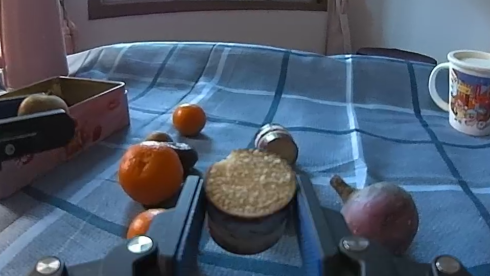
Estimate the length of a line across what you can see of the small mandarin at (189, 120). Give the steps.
True span ≈ 3.7 cm
Endpoints: (171, 120), (206, 120)
Span in the image = 206 − 171 = 35 px
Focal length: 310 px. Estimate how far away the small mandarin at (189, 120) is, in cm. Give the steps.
Depth = focal length × true span ÷ span in the image = 310 × 3.7 ÷ 35 = 32.8 cm
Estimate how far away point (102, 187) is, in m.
0.227
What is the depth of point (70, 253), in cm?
15.5
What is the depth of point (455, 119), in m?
0.351
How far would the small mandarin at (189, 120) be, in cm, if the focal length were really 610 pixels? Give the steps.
Depth = focal length × true span ÷ span in the image = 610 × 3.7 ÷ 35 = 64.5 cm
